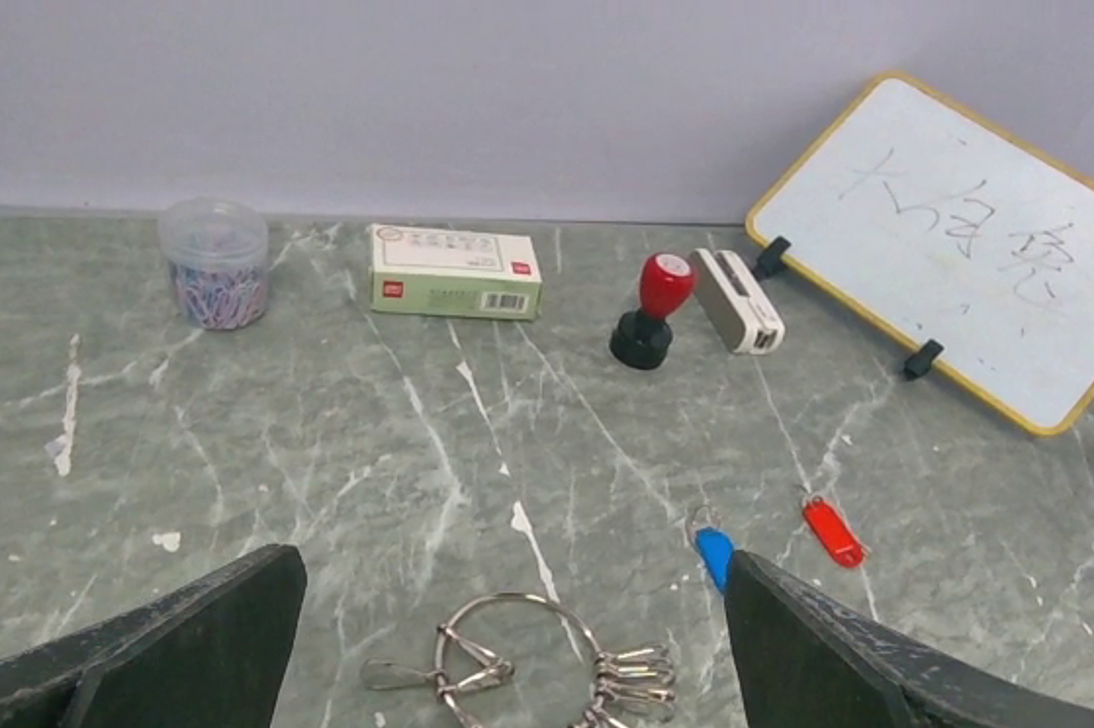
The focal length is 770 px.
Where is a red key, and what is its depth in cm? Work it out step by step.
Location: (820, 513)
Opposite edges: (808, 498), (856, 565)
Apparent span = sqrt((856 - 808)^2 + (565 - 498)^2) = 82 px
True span: about 5.0 cm
Depth = focal length * true span / apparent span = 770 * 5.0 / 82 = 47.0 cm
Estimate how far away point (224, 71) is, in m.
0.493
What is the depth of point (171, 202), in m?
0.544
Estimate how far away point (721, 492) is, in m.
0.478
